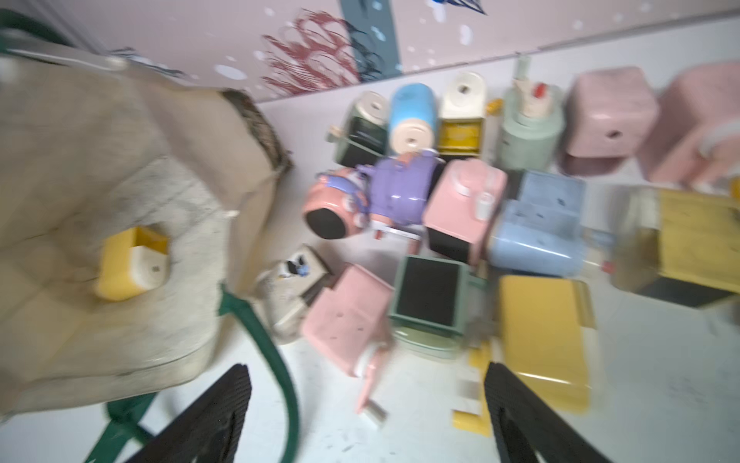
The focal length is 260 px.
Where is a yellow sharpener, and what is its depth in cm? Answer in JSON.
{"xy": [135, 261], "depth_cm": 34.2}
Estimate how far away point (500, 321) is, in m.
0.215
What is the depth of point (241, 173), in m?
0.281
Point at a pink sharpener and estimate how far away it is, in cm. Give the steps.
Position in the image: (345, 326)
Endpoints: (301, 329), (387, 344)
Size in pixels = √((387 - 301)² + (344 - 329)²) = 87 px
Actual size ≈ 7.8 cm
Distance = focal length × actual size / size in pixels = 260 × 7.8 / 87 = 23.3 cm
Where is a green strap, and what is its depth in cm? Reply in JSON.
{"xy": [235, 306], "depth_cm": 23.4}
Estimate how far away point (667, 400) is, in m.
0.191
